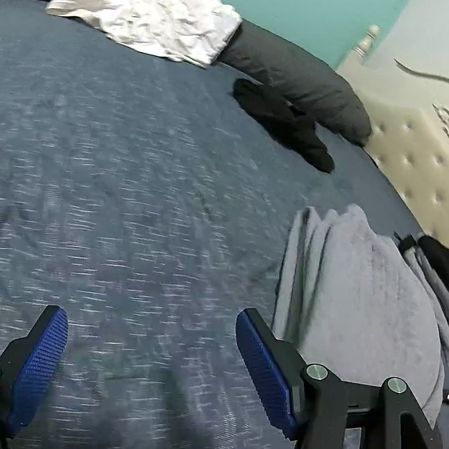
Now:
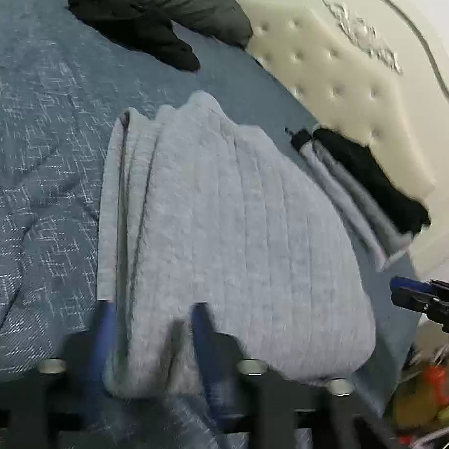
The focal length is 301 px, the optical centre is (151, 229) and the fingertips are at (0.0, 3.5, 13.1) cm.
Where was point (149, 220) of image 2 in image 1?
[317, 299]
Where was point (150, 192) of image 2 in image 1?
[320, 277]
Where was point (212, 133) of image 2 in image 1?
[359, 237]
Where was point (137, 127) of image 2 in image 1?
[313, 225]
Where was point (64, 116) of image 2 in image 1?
[260, 210]
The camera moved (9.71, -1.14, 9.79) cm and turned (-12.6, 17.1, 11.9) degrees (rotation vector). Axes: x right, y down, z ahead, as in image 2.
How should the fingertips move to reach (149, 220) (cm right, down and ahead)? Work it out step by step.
In image 1: (317, 299)
Lens distortion: too large to triangulate
Depth by eye ≈ 17.5 cm
Right of the camera = (x - centre x) · depth / focal length = (149 - 151) · 17.5 / 301 = -0.1 cm
Down from the camera = (y - centre y) · depth / focal length = (220 - 229) · 17.5 / 301 = -0.5 cm
Offset = (right, down, depth) - fingertips = (-0.1, -0.5, 17.5) - (0.0, 3.5, 13.1) = (-0.1, -4.0, 4.4) cm
If I closed now, would that point be between the fingertips? no
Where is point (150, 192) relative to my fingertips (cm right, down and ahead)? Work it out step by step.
In image 1: (320, 277)
Lens distortion: too large to triangulate
Depth by eye ≈ 18.8 cm
Right of the camera = (x - centre x) · depth / focal length = (150 - 151) · 18.8 / 301 = -0.1 cm
Down from the camera = (y - centre y) · depth / focal length = (192 - 229) · 18.8 / 301 = -2.3 cm
Offset = (right, down, depth) - fingertips = (-0.1, -2.3, 18.8) - (0.0, 3.5, 13.1) = (-0.1, -5.8, 5.7) cm
If I closed now, would that point be between the fingertips? no
